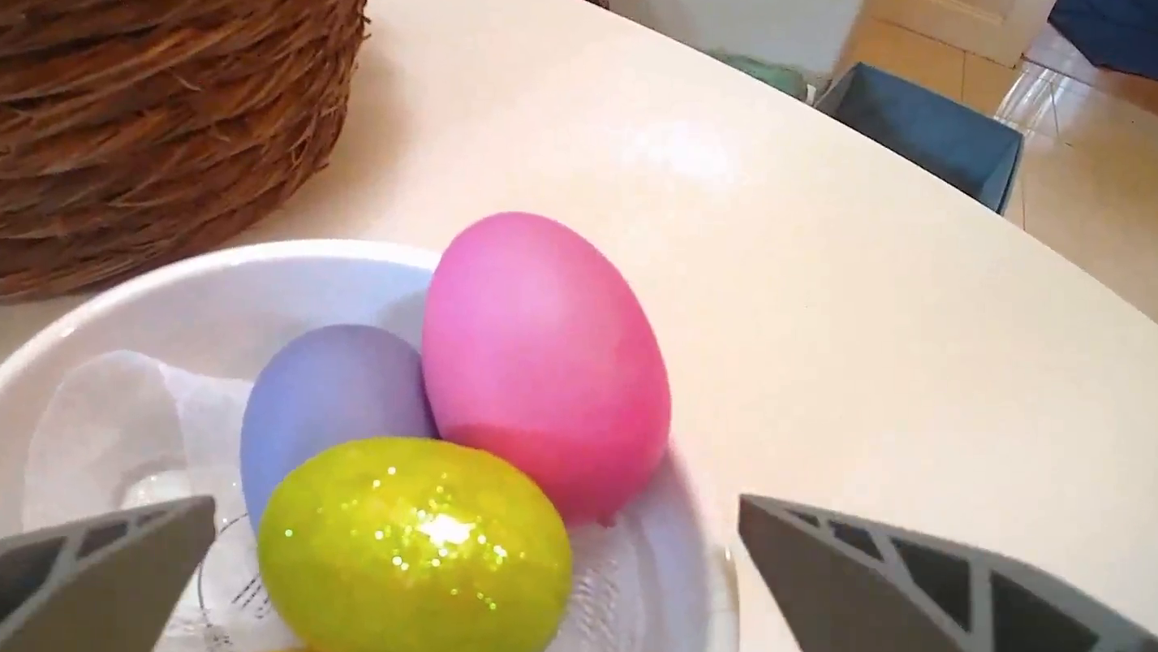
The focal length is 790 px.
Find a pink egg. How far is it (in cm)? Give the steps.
Location: (539, 349)
Opposite edges: (430, 283), (667, 437)
Size in the image = sqrt((667 - 430)^2 + (437 - 283)^2) = 283 px
Actual size: about 4.8 cm
Distance = focal length * actual size / size in the image = 790 * 4.8 / 283 = 13.4 cm
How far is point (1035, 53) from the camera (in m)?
2.39
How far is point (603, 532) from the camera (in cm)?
14.9
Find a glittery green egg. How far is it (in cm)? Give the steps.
Location: (416, 556)
Opposite edges: (259, 528), (567, 597)
Size in the image = sqrt((567 - 259)^2 + (597 - 528)^2) = 316 px
Actual size: about 4.3 cm
Distance = focal length * actual size / size in the image = 790 * 4.3 / 316 = 10.8 cm
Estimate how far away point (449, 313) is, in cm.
13.5
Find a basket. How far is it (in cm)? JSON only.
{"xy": [19, 64], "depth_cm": 16.6}
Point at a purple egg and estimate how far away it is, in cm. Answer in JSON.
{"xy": [344, 382], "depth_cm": 14.3}
